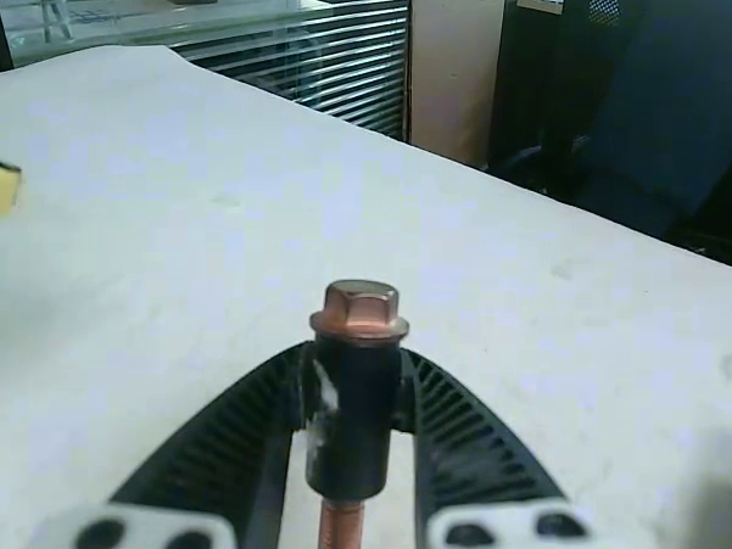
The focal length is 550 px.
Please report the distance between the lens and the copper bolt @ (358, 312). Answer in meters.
That's 0.117 m.
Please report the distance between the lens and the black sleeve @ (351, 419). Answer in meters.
That's 0.118 m.
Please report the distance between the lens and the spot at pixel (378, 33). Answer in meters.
That's 1.074 m.
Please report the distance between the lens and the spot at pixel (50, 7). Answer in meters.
That's 0.707 m.
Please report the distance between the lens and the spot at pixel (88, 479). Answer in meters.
That's 0.222 m.
